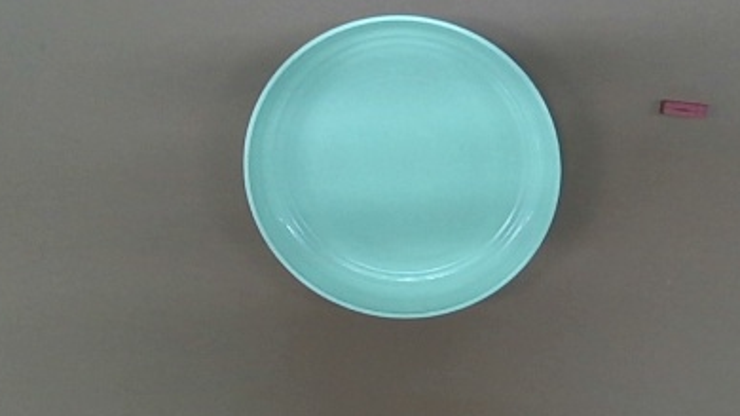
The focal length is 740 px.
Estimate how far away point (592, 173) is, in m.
0.482
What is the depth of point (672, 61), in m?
0.458
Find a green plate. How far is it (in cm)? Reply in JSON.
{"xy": [403, 160], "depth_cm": 47.6}
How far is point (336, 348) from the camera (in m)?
0.525
